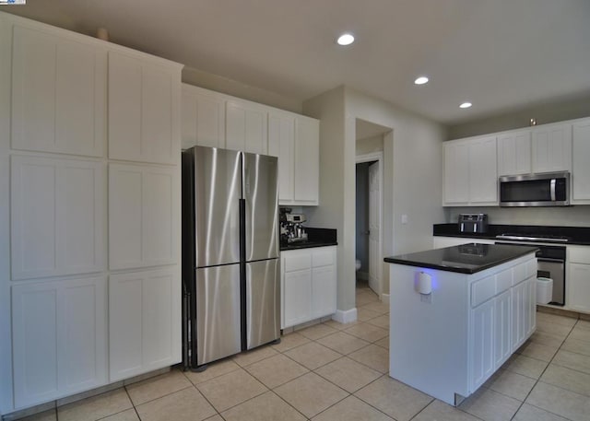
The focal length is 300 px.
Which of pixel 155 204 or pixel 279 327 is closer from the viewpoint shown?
pixel 155 204

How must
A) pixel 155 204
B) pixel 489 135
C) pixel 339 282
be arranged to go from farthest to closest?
pixel 489 135 > pixel 339 282 > pixel 155 204

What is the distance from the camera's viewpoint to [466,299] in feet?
6.29

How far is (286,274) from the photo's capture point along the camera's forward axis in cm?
313

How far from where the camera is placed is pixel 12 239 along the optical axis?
1809 mm

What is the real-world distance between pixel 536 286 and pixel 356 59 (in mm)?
3203

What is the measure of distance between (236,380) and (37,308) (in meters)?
1.45

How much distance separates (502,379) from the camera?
2.31 m

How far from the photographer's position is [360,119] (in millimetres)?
3701

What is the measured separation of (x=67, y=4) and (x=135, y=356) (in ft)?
8.67

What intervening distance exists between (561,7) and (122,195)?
3.50m

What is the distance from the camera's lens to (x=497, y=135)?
14.6 ft

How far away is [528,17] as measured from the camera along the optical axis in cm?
226

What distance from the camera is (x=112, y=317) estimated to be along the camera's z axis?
2115mm

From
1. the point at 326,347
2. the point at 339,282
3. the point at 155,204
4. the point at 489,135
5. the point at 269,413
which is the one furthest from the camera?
the point at 489,135

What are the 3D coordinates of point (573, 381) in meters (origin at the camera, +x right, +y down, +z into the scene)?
(2.15, 1.32, 2.28)

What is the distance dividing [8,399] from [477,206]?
5.80 m

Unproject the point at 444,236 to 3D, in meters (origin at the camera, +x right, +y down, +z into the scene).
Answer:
(2.39, 0.41, 4.71)

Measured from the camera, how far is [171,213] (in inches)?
93.7

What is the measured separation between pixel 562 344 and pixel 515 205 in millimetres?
2043

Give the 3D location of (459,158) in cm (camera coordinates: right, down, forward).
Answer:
(270, -85, 486)

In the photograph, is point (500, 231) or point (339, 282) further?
point (500, 231)

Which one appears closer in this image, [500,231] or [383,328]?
[383,328]
